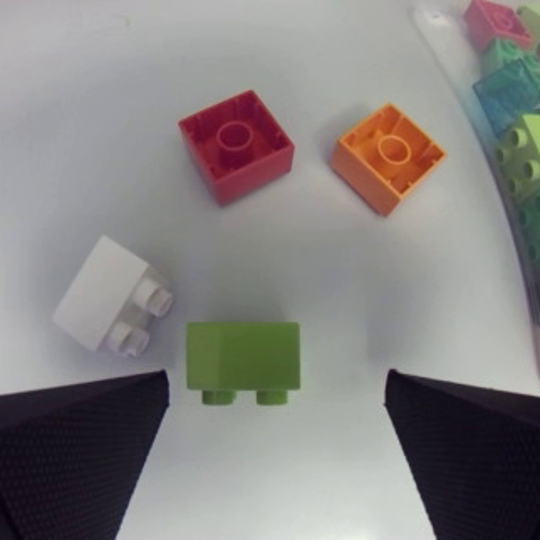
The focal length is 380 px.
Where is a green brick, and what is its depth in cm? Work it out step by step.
Pixel: (244, 356)
Opposite edges: (186, 363), (301, 363)
Apparent size = 301 - 186 = 115 px
True size: about 3.2 cm
Distance from the camera = focal length * true size / apparent size = 380 * 3.2 / 115 = 10.6 cm
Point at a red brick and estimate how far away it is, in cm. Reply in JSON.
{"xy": [235, 143], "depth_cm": 13.8}
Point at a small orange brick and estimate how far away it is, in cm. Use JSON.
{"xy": [386, 158], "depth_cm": 13.1}
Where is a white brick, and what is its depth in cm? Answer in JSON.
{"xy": [109, 294], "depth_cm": 10.5}
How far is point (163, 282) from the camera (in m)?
0.128
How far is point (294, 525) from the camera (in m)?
0.120
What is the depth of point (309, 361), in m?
0.134
